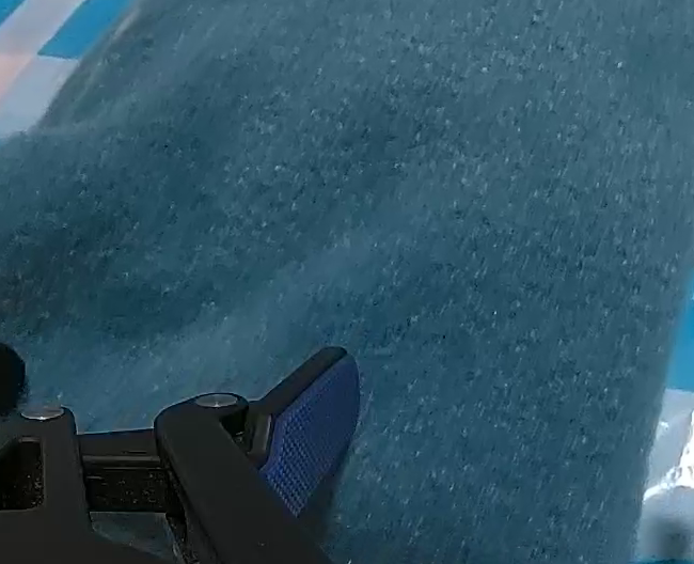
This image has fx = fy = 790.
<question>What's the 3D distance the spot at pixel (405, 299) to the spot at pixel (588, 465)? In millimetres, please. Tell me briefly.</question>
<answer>Estimated: 49 millimetres.</answer>
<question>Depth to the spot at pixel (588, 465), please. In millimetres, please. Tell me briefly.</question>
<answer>Looks like 143 millimetres.</answer>
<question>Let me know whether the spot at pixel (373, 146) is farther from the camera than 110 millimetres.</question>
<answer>yes</answer>
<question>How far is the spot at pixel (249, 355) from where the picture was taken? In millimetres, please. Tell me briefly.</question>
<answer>Somewhere near 173 millimetres.</answer>
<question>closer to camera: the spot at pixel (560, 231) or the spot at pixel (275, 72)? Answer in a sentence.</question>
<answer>The spot at pixel (560, 231) is in front.</answer>
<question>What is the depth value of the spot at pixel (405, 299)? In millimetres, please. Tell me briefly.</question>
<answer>Close to 163 millimetres.</answer>
